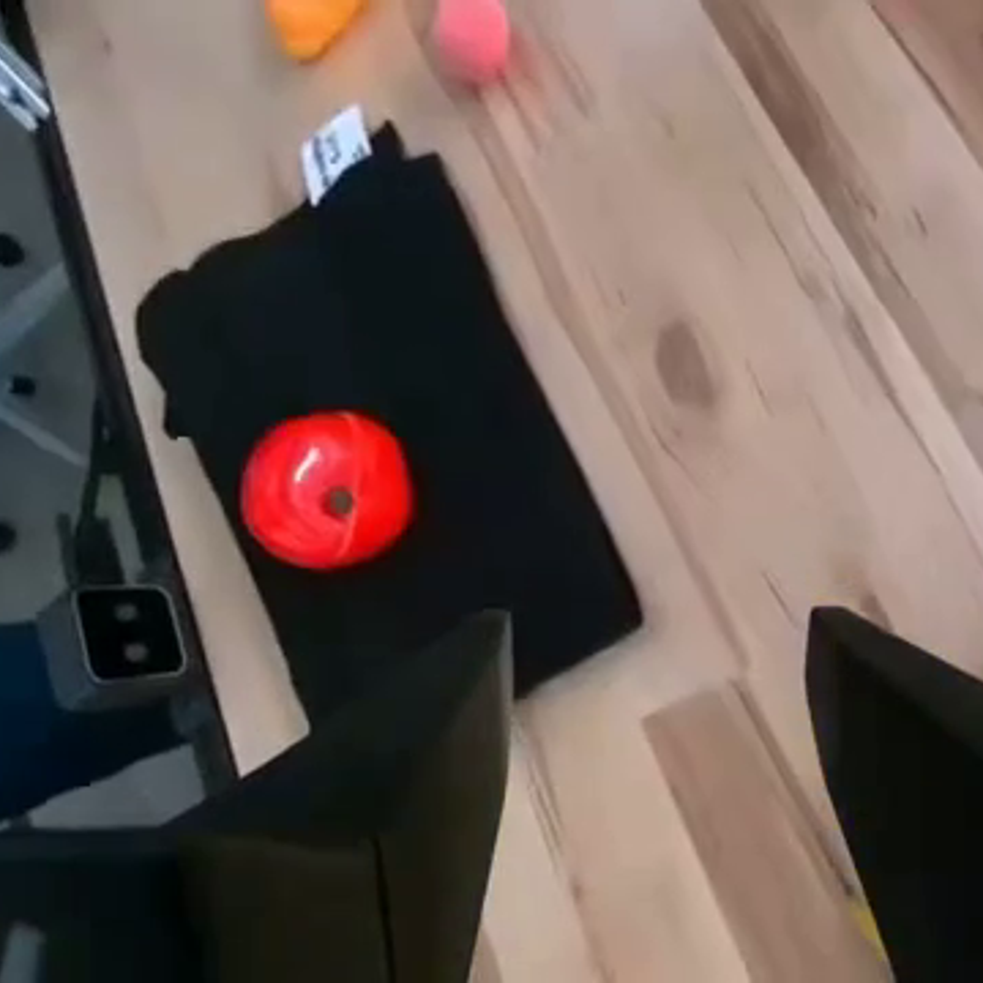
the red strawberry @ 329,487 lateral offset from jaws	101mm to the left
TCP to the red strawberry @ 329,487 along tool axis	194mm
